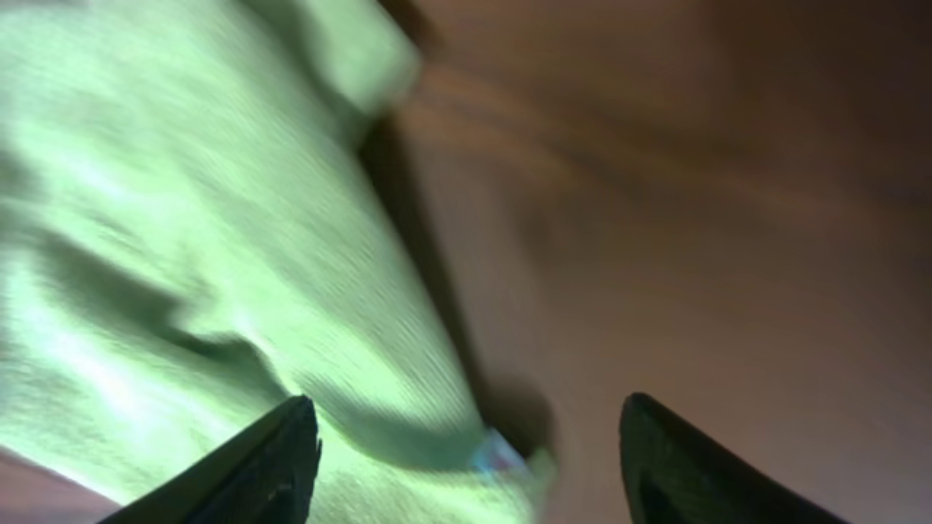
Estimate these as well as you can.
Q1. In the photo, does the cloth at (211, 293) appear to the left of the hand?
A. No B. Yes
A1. B. Yes

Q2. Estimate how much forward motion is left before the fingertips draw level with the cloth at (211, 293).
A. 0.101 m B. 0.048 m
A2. A. 0.101 m

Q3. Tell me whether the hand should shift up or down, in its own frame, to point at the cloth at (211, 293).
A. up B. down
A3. B. down

